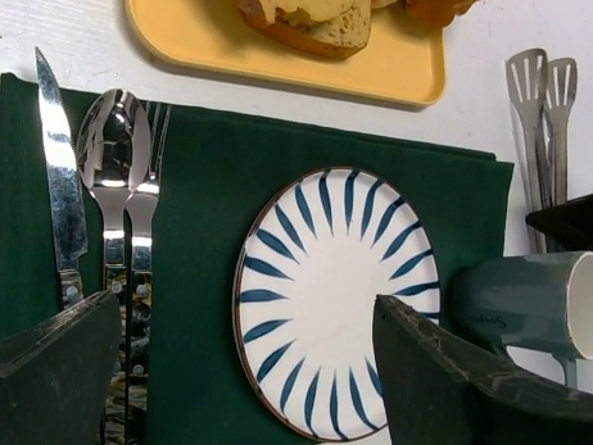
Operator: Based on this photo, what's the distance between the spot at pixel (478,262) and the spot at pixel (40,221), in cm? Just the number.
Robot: 39.1
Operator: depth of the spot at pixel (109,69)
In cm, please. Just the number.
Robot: 30.6
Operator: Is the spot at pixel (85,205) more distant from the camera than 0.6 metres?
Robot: No.
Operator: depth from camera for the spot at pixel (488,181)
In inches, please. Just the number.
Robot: 19.4
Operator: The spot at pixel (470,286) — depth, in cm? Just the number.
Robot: 45.5
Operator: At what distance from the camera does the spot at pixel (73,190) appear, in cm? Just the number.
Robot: 27.0
